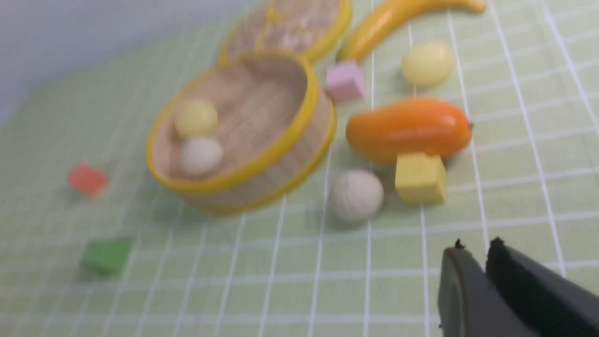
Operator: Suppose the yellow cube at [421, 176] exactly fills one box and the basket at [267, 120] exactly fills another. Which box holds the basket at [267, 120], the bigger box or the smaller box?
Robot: the bigger box
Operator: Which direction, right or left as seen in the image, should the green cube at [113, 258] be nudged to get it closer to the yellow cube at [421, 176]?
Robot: right
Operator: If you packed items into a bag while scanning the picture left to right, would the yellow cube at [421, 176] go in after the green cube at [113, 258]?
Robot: yes
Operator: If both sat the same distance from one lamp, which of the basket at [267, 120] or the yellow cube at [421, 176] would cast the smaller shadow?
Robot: the yellow cube
